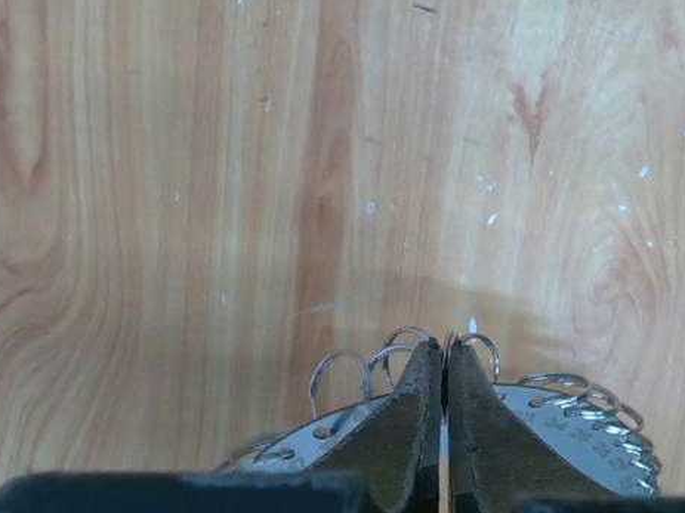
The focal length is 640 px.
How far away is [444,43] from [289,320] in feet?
0.337

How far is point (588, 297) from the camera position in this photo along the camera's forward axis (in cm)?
21.1

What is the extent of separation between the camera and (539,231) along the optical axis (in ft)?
0.686

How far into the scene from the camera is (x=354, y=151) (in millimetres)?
209

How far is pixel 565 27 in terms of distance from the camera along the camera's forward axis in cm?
20.0

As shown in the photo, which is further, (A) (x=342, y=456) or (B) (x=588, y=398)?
(B) (x=588, y=398)

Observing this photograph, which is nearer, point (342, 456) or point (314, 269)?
point (342, 456)

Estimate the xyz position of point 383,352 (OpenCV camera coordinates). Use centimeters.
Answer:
(1.5, 3.3, 21.7)

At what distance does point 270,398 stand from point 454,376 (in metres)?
0.115

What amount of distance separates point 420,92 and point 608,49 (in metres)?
0.063

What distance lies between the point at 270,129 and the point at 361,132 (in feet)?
0.094

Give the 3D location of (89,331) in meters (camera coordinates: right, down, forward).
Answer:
(-0.080, 0.025, 0.222)

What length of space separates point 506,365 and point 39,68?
0.174 meters

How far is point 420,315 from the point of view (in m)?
0.215

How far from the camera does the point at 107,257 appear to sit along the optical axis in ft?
0.717

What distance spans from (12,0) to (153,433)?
0.140 m

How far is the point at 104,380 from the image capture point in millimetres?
224

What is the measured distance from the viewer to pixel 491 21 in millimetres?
201

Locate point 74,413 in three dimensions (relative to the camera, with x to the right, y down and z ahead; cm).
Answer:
(-8.7, 5.2, 22.6)

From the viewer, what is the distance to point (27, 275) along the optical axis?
0.221 metres

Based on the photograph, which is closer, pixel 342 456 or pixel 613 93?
pixel 342 456
